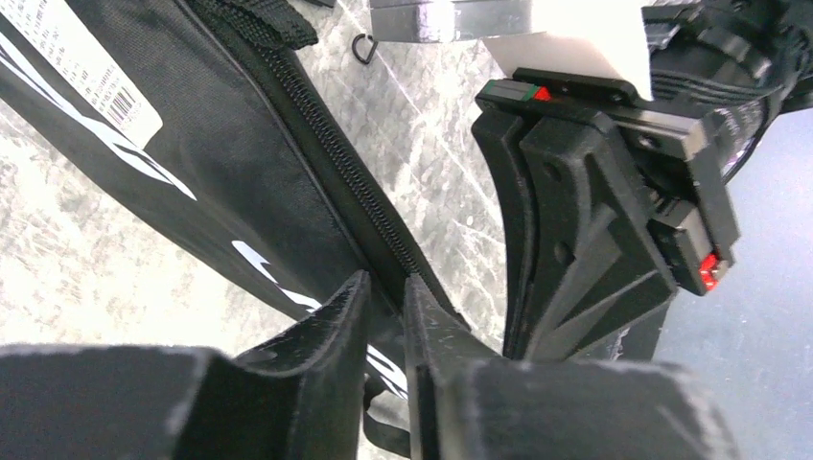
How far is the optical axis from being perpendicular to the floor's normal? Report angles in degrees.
70 deg.
